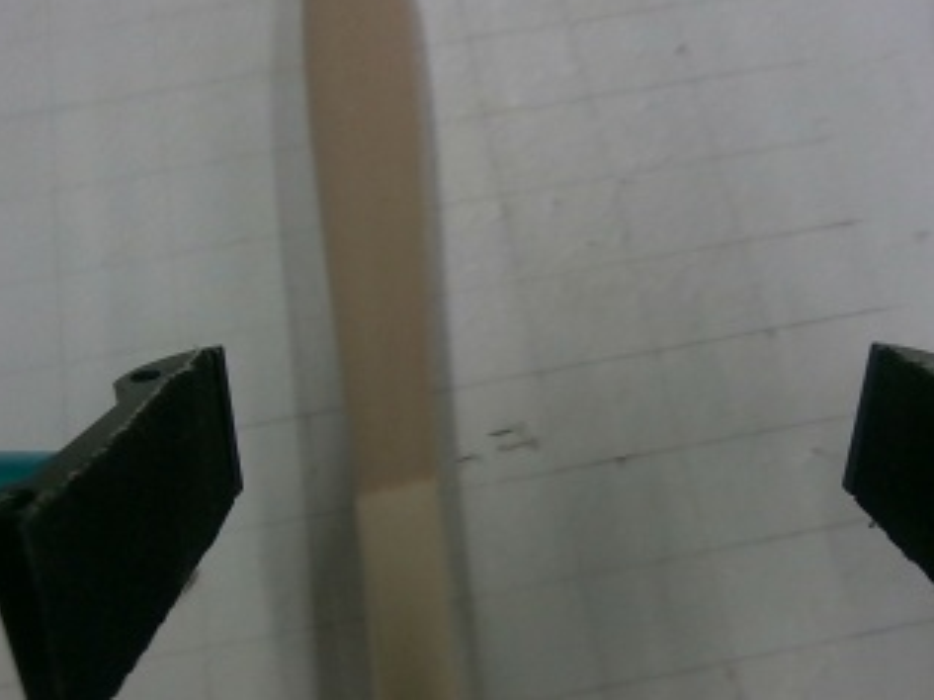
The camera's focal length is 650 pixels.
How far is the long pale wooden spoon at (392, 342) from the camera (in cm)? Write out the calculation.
Physical size ≈ 2.1 cm
Edges: (340, 348), (443, 338)
Apparent size = √((443 − 340)² + (348 − 338)²) = 103 px
Distance from the camera = focal length × physical size ÷ apparent size = 650 × 2.1 ÷ 103 = 13.3 cm
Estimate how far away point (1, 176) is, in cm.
14.1
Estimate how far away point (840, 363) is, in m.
0.13
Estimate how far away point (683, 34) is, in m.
0.15
